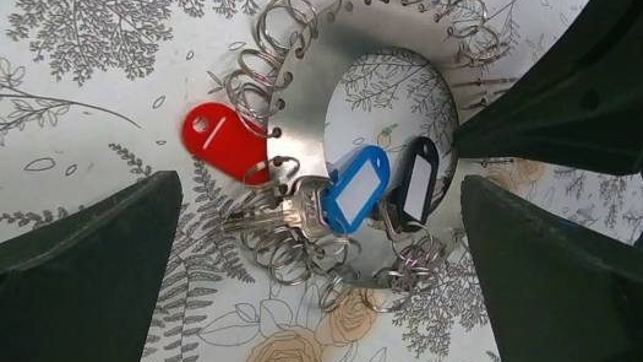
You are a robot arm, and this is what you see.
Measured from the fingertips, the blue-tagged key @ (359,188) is 0.066 m away.
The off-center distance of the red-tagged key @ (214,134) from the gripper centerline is 0.040 m to the left.
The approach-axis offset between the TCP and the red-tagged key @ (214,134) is 0.033 m.
